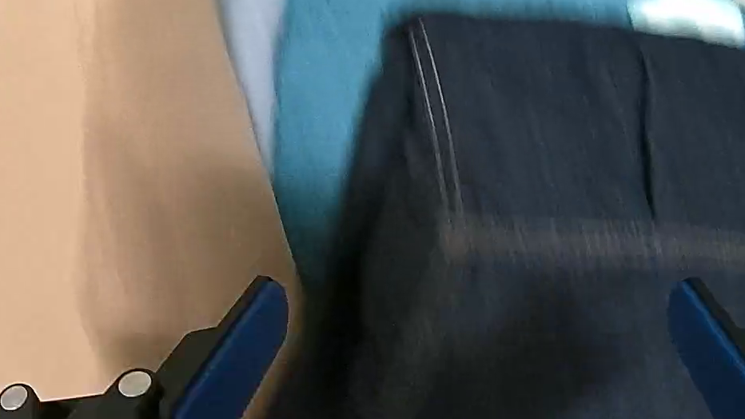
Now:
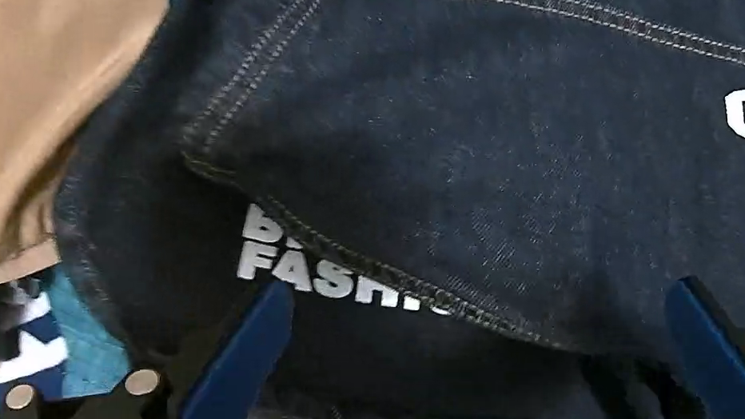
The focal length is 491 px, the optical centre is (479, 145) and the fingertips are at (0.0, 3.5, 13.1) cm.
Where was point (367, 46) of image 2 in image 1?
[503, 319]
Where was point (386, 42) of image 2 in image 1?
[519, 312]
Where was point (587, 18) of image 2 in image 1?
[688, 256]
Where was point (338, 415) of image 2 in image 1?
out of view
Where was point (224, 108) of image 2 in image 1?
[390, 393]
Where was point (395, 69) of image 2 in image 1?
[530, 339]
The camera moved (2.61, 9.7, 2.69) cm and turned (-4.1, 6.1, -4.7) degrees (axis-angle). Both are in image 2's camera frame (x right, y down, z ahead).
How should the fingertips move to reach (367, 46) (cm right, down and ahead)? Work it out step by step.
Match in image 1: (503, 319)
Lens distortion: small
Corrected for the turn = (503, 319) rotated by (4.1, -6.1, 4.7) degrees = (438, 280)
Disparity in y = 280 - 46 = 234 px
Pixels from centre = 280 - 145 = 135 px
Depth = (focal length * move down - pixels from centre * move ahead) / disparity = (491 * 9.7 - 135 * 2.69) / 234 = (4762.7 - 363.15) / 234 = 4399.55 / 234 = 18.8 cm
Right of the camera: about -4.4 cm
Down from the camera: about -3.9 cm
From the fingertips = (right, down, depth) - fingertips = (-4.4, -3.9, 18.8) - (0.0, 3.5, 13.1) = (-4.4, -7.4, 5.7) cm
Would the fingertips close on that exact spot? no
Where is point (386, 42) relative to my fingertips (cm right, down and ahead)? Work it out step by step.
Match in image 1: (519, 312)
Lens distortion: small
Corrected for the turn = (519, 312) rotated by (4.1, -6.1, 4.7) degrees = (454, 274)
Disparity in y = 274 - 42 = 232 px
Pixels from centre = 274 - 145 = 129 px
Depth = (focal length * move down - pixels from centre * move ahead) / disparity = (491 * 9.7 - 129 * 2.69) / 232 = (4762.7 - 347.01) / 232 = 4415.69 / 232 = 19.0 cm
Right of the camera: about -3.7 cm
Down from the camera: about -4.1 cm
From the fingertips = (right, down, depth) - fingertips = (-3.7, -4.1, 19.0) - (0.0, 3.5, 13.1) = (-3.7, -7.6, 5.9) cm
Would the fingertips close on that exact spot? no
